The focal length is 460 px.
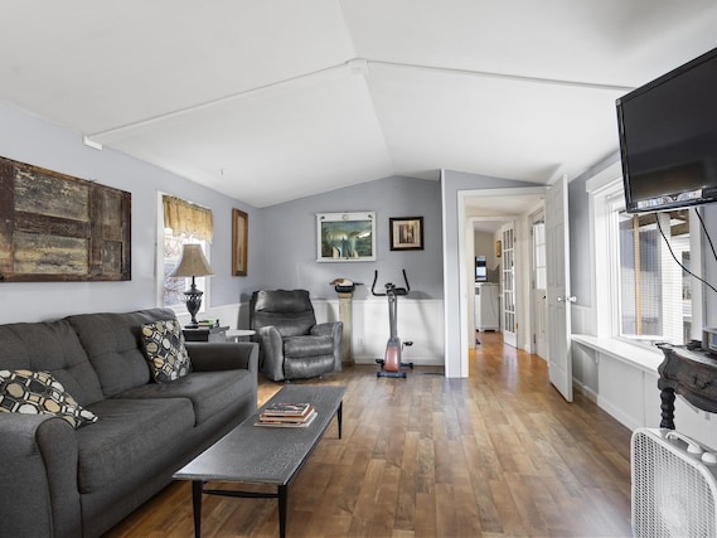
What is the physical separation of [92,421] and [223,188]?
131 inches

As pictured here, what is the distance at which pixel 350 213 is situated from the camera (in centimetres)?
612

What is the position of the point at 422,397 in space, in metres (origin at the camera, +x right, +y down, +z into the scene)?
(0.59, 1.19, 4.29)

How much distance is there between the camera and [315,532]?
78.7 inches

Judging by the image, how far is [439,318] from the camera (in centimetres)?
594

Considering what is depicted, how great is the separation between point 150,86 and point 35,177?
2.84ft

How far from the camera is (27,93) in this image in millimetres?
2473

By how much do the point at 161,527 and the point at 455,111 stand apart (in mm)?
3166

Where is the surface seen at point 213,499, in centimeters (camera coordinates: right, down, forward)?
(-72, 115, 230)

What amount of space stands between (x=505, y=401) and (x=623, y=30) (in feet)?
9.90

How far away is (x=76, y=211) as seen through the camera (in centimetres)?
299

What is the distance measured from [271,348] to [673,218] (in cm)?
364

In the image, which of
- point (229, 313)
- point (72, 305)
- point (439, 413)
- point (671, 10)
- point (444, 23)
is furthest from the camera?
point (229, 313)

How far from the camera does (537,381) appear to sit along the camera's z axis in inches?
190

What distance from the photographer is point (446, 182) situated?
5240mm

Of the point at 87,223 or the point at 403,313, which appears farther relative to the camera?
the point at 403,313

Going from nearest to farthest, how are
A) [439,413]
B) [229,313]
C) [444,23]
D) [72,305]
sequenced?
[444,23] → [72,305] → [439,413] → [229,313]

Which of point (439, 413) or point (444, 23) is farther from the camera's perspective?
point (439, 413)

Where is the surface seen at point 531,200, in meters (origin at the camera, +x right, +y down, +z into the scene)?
(2.27, -0.90, 6.12)

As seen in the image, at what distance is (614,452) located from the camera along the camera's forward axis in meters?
2.86

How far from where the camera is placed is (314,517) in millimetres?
2129

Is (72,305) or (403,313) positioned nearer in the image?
(72,305)

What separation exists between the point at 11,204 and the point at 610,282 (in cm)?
441
